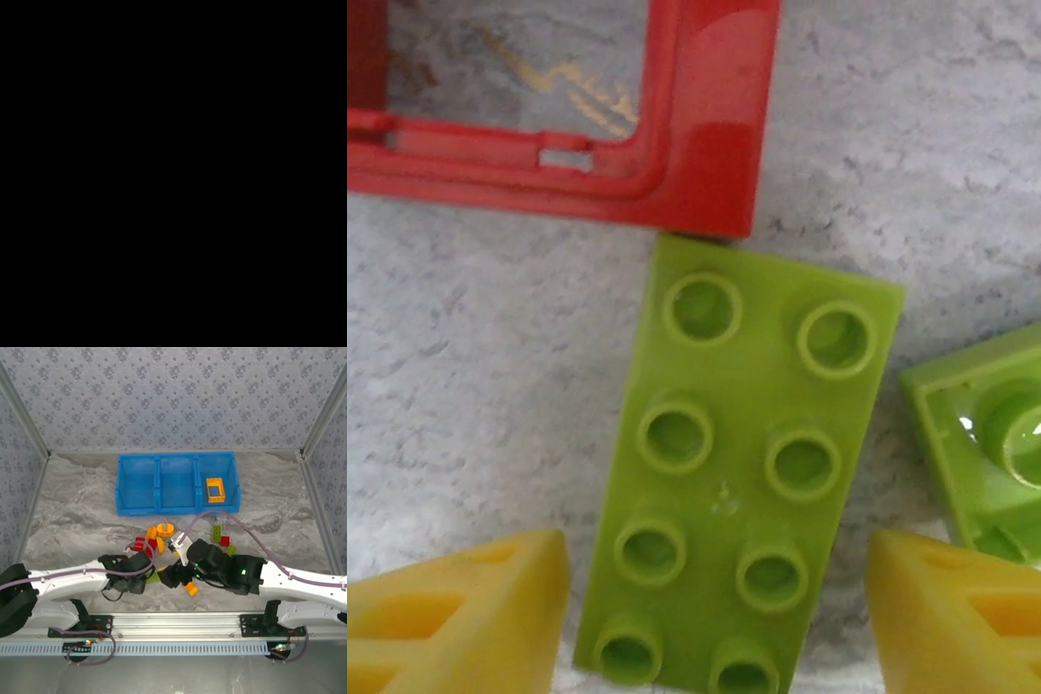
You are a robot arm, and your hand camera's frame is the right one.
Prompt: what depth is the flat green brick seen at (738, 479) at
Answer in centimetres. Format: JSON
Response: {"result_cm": 7.5}

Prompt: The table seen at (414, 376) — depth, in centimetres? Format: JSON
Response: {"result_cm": 9.4}

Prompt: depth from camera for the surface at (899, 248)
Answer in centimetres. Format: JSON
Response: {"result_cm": 8.5}

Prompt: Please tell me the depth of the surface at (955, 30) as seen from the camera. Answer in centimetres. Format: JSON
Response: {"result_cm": 7.9}

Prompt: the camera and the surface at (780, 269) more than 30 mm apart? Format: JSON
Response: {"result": true}

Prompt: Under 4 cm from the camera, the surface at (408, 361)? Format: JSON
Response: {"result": false}

